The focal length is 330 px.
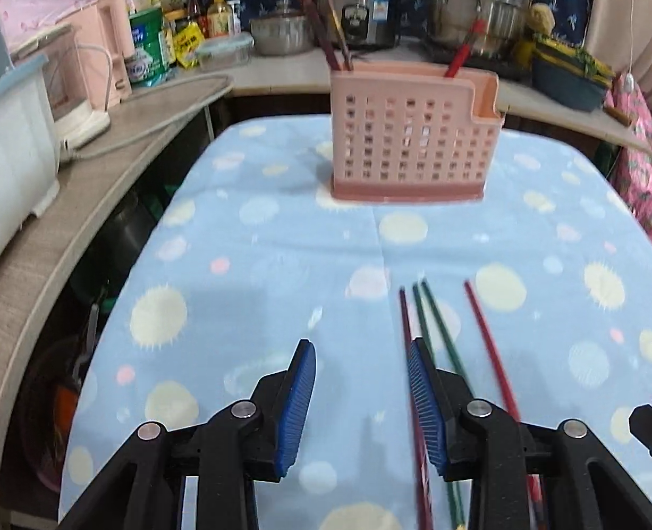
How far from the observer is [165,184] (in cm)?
62.1

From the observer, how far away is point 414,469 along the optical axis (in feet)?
0.59

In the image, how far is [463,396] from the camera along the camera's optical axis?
0.08 m

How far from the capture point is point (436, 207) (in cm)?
34.8

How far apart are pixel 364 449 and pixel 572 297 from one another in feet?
0.80

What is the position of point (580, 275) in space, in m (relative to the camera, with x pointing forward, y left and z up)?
(0.271, -0.270, -0.012)

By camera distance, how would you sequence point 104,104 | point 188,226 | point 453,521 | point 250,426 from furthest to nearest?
1. point 104,104
2. point 188,226
3. point 453,521
4. point 250,426

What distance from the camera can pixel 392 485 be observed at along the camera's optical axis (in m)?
0.17

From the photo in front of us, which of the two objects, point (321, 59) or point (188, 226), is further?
point (321, 59)

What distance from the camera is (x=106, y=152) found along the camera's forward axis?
365mm

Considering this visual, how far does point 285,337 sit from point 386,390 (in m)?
0.09

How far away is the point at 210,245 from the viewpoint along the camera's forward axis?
32.4 cm

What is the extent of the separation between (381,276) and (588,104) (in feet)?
2.55

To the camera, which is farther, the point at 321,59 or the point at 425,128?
the point at 321,59

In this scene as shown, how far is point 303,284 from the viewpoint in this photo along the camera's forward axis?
0.29 m

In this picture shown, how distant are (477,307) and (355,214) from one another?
0.523 feet

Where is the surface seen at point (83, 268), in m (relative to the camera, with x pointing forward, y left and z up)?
(0.483, 0.453, -0.007)

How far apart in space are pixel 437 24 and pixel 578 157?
0.50 metres

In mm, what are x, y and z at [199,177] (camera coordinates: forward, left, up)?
(411, 174, 117)

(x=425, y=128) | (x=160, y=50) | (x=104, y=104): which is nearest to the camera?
(x=425, y=128)

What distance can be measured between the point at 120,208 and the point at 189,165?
8.88 inches

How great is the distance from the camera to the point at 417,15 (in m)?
0.87

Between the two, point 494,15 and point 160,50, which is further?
point 160,50
